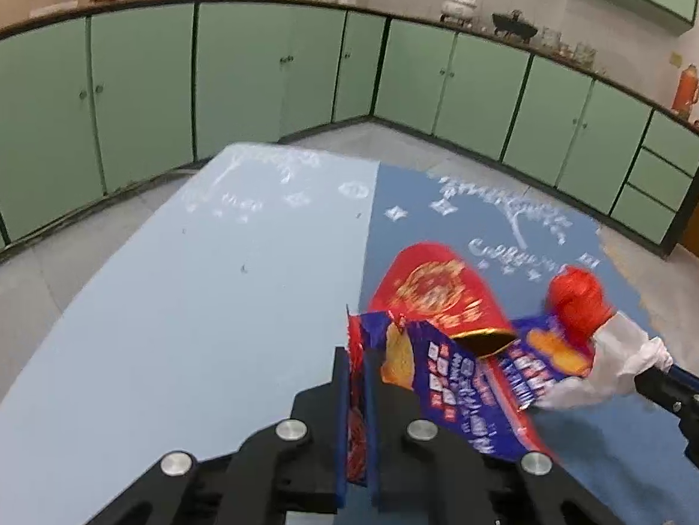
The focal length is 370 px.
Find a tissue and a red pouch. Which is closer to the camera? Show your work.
Tissue: at (622, 356), depth ≈ 16.1 cm
Red pouch: at (437, 297), depth ≈ 23.7 cm
Comparison: 16.1 < 23.7
Answer: tissue
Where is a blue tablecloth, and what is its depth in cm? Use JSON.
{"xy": [173, 326], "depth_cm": 23.1}
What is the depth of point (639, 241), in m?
1.664
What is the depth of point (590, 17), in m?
1.608
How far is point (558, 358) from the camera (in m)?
0.225
